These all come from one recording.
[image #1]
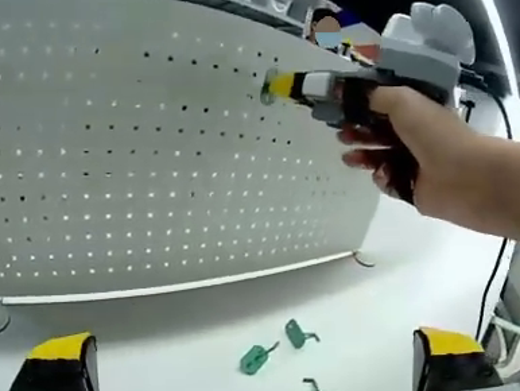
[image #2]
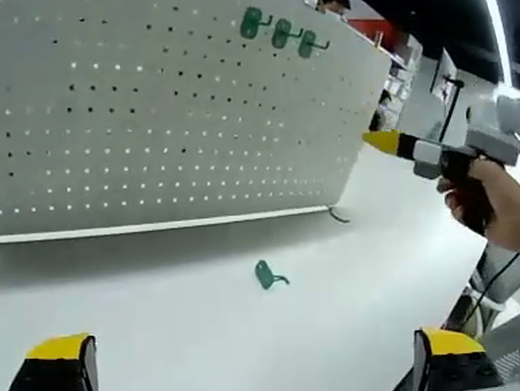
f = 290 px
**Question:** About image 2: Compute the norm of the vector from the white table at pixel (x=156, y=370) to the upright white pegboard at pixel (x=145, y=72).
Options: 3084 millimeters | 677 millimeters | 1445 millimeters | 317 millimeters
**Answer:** 317 millimeters

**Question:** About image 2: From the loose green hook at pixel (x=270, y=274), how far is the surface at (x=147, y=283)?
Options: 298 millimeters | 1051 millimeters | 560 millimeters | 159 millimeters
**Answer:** 159 millimeters

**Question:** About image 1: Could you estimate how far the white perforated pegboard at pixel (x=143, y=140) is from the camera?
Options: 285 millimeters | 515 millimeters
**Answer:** 285 millimeters

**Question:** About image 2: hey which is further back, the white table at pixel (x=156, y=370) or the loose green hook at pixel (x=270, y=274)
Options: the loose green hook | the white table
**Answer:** the loose green hook

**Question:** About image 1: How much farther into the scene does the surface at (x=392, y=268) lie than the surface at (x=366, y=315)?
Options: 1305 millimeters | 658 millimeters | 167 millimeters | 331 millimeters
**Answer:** 167 millimeters

